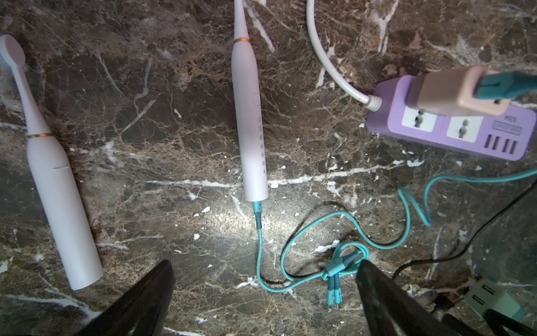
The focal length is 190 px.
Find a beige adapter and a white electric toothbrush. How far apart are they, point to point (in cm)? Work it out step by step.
Beige adapter: at (440, 92), depth: about 14.0 cm
White electric toothbrush: at (243, 57), depth: about 16.3 cm
Offset across the image: about 15.4 cm
Depth offset = 16.3 - 14.0 = 2.3 cm
Distance = sqrt(offset across the image^2 + depth offset^2) = sqrt(15.4^2 + 2.3^2) = 15.6 cm
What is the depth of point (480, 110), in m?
0.13
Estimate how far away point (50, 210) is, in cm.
16.5
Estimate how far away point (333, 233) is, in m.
0.22
